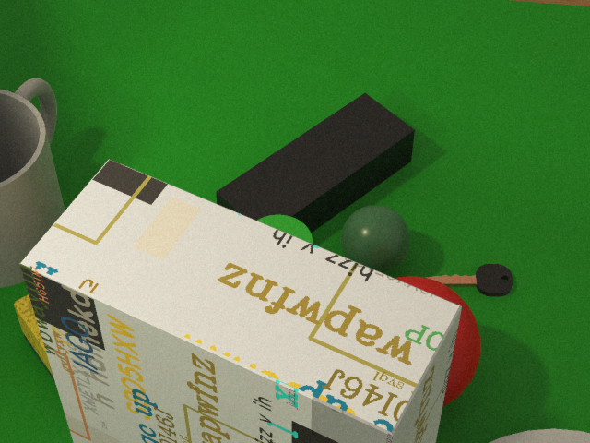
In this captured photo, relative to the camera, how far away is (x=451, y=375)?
57.7 cm

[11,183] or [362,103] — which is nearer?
[11,183]

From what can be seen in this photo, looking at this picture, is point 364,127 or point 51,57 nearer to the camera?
point 364,127

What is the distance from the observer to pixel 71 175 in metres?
0.722

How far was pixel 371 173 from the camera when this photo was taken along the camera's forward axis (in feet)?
2.304

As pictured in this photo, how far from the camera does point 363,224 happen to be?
2.130 feet

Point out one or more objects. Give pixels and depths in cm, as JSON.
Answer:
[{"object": "ball", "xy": [376, 238], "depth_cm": 64.5}, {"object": "key", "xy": [482, 280], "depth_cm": 66.8}]

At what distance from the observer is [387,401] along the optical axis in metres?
0.403

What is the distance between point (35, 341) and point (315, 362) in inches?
9.82

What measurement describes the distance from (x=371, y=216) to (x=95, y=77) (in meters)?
0.235

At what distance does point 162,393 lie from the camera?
0.461 m

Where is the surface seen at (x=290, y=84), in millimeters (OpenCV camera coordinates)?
(-3, -90, 773)

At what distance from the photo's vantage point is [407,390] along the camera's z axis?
406 millimetres

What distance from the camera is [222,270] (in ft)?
1.438

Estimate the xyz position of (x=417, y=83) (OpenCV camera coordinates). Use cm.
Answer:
(8.1, -9.1, 77.4)

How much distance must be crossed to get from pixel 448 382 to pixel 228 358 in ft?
0.638

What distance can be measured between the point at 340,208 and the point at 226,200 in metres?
0.073

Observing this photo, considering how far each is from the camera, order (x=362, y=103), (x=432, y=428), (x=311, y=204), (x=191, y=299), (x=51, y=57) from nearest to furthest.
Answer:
(x=191, y=299), (x=432, y=428), (x=311, y=204), (x=362, y=103), (x=51, y=57)
